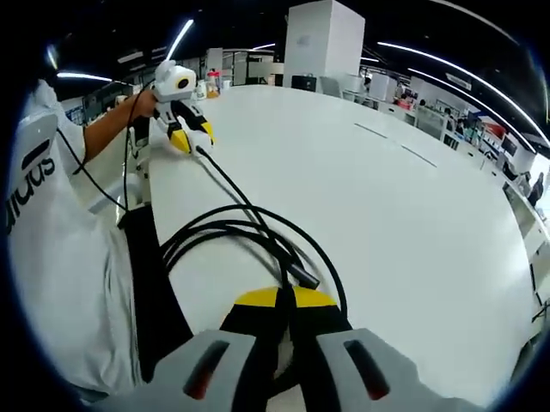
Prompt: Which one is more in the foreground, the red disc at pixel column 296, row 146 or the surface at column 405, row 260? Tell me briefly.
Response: I don't see any red disc in this image.

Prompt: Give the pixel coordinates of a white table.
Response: column 387, row 215

